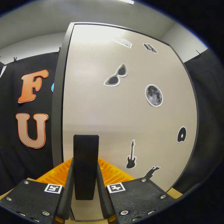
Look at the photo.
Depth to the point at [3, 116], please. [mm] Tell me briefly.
Depth: 449 millimetres.

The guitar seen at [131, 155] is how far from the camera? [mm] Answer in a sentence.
It's roughly 151 millimetres from the lens.

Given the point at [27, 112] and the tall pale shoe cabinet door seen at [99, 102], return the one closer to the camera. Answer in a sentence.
The tall pale shoe cabinet door seen at [99, 102] is nearer.

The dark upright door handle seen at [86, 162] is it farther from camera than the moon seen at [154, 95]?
no

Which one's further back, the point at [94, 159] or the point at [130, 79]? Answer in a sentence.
The point at [130, 79] is deeper.

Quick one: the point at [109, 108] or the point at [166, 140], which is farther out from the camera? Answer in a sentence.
It's the point at [166, 140].

